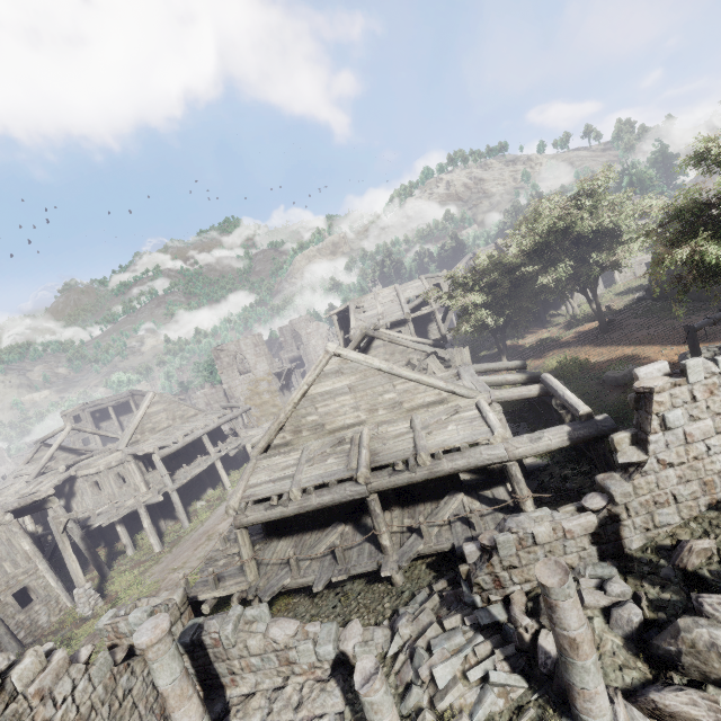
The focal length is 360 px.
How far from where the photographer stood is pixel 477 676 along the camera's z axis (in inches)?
277

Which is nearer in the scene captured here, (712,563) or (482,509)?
(712,563)

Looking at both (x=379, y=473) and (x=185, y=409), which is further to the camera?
(x=185, y=409)

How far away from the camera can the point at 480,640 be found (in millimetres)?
7535

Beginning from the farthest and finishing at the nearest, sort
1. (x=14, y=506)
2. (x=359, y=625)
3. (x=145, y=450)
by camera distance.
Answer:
(x=145, y=450)
(x=14, y=506)
(x=359, y=625)

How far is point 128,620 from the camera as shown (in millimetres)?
8820

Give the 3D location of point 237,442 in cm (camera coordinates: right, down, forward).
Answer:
(-1029, 681, 3006)

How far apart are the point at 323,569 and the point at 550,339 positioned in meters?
21.3

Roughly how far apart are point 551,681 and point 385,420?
7.76 m

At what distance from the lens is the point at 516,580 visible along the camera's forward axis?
827 centimetres

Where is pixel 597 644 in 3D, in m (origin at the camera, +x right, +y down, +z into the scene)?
(4.39, 5.26, 6.67)

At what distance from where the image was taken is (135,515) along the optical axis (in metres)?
23.9

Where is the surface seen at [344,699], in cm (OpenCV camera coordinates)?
(-37, 772, 822)

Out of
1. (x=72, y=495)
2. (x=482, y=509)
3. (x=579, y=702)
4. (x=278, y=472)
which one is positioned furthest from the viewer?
(x=72, y=495)

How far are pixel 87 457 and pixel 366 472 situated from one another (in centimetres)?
2747

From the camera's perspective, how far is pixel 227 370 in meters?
43.3

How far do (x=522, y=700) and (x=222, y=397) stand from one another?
43.4m

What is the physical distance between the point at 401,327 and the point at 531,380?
53.2 ft

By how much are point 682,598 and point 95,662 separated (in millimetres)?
11929

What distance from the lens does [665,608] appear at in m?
6.76

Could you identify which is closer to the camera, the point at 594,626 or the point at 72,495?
the point at 594,626

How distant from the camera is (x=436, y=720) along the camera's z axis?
692cm

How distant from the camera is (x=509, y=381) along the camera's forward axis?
1430 cm
